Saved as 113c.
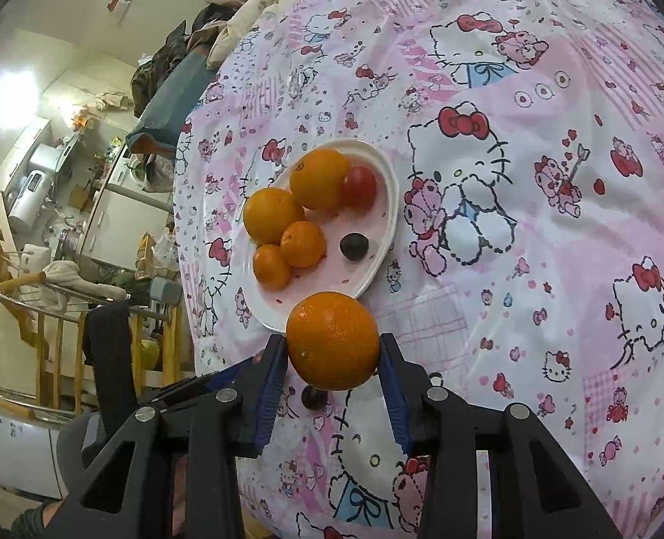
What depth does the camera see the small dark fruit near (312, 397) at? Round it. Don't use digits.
twenty-two centimetres

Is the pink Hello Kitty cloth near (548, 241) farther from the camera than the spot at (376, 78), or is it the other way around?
the spot at (376, 78)

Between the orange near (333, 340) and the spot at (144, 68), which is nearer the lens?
the orange near (333, 340)

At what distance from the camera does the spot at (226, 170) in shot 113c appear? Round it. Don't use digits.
forty-three centimetres

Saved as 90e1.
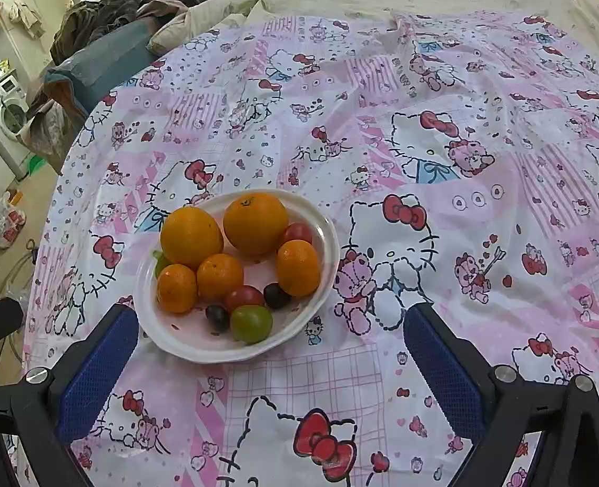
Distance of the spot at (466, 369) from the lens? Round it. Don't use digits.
seven centimetres

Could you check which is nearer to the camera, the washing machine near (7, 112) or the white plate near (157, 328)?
the white plate

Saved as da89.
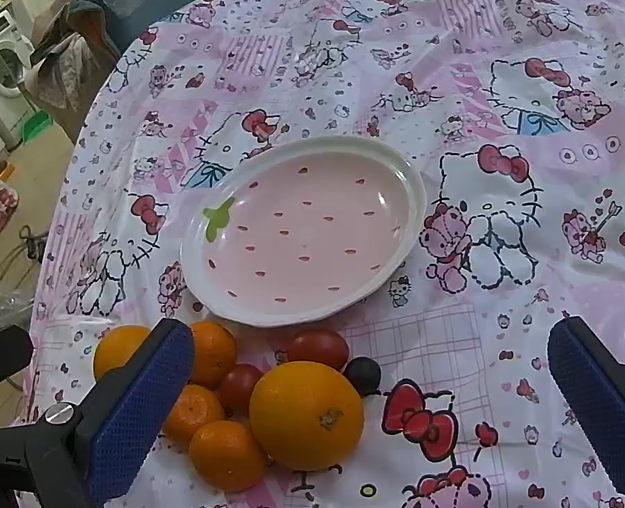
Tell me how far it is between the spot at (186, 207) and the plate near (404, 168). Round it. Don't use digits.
twenty centimetres

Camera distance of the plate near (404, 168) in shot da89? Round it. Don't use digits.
thirty-three centimetres

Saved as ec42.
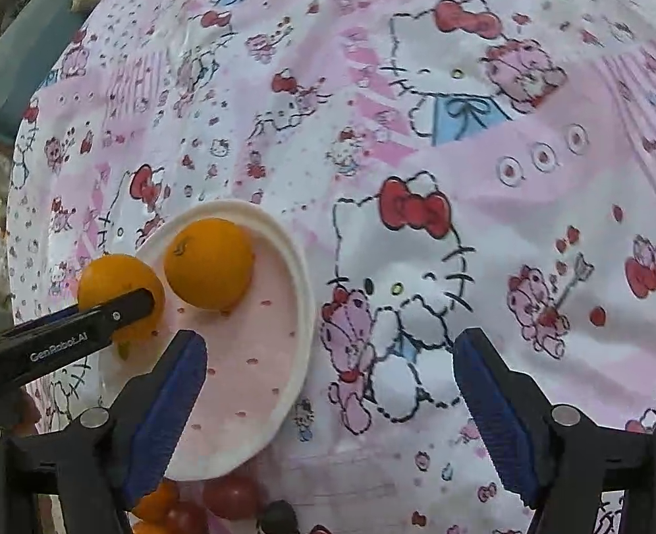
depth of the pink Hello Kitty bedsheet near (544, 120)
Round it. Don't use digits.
twenty centimetres

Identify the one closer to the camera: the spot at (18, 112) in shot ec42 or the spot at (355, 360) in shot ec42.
the spot at (355, 360) in shot ec42

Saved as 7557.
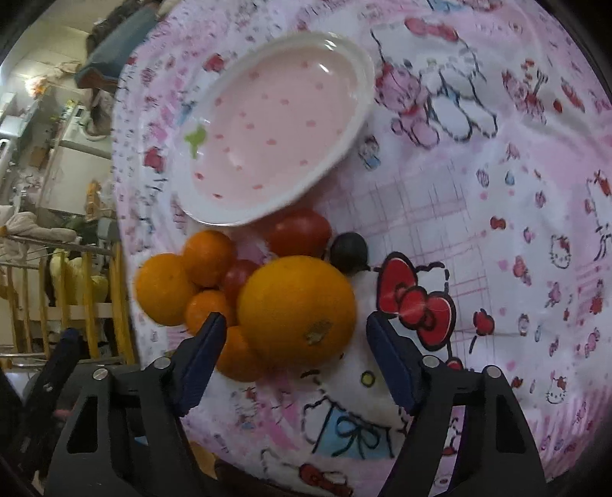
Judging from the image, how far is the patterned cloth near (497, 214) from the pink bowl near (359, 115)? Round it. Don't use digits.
nine centimetres

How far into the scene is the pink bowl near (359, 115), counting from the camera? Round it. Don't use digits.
twelve centimetres

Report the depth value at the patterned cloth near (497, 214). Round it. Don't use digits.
nine centimetres

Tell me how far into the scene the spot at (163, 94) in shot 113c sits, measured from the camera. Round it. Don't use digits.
forty-eight centimetres

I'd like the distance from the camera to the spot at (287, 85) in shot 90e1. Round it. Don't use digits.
fifty centimetres

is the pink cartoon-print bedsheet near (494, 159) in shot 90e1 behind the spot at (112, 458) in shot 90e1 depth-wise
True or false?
true

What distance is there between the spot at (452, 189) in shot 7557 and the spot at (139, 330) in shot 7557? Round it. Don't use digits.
thirty-two centimetres

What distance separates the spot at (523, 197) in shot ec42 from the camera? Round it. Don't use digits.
twenty centimetres

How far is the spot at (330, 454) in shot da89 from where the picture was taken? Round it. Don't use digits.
twenty centimetres

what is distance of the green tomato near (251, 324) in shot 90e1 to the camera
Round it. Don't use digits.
twenty-four centimetres

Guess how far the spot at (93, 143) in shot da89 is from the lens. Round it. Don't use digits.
fifty centimetres

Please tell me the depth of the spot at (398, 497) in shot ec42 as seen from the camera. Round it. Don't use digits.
eighteen centimetres

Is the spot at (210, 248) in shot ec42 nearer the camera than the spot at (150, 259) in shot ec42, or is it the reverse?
the spot at (210, 248) in shot ec42

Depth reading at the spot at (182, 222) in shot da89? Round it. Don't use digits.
thirty-eight centimetres

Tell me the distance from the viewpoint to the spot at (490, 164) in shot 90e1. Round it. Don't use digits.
twenty-nine centimetres

